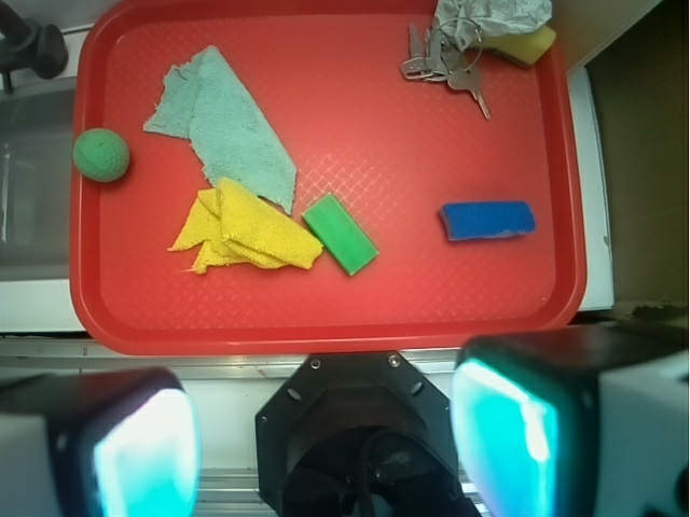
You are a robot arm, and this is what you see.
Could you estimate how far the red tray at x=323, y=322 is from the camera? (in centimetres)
28
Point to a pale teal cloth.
x=220, y=120
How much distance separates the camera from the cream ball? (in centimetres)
can't see any cream ball
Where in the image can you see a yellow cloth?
x=243, y=231
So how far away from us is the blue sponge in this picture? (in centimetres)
28
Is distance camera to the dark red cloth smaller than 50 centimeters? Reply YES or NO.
not in this picture
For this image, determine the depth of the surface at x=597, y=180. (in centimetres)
29
